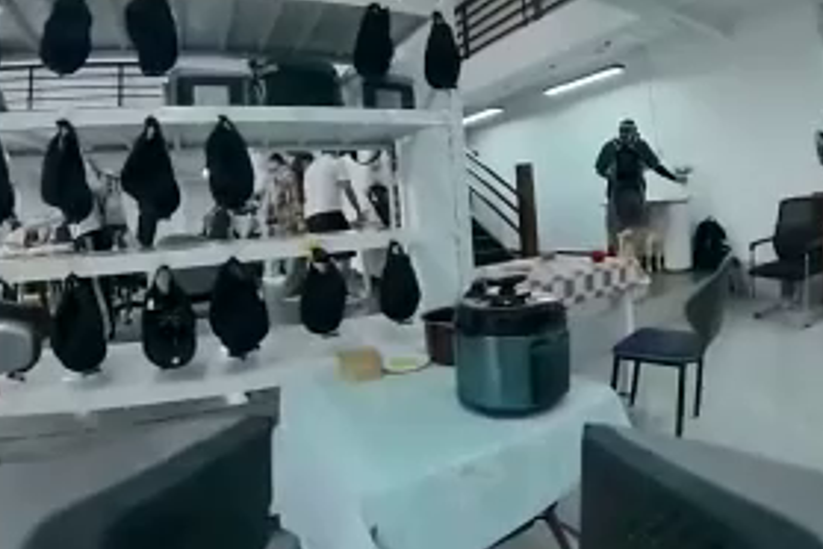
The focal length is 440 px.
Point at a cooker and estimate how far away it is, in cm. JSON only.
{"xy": [514, 355], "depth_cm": 84.7}
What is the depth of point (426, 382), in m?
1.112
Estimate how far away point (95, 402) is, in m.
1.049
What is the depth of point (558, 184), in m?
5.828
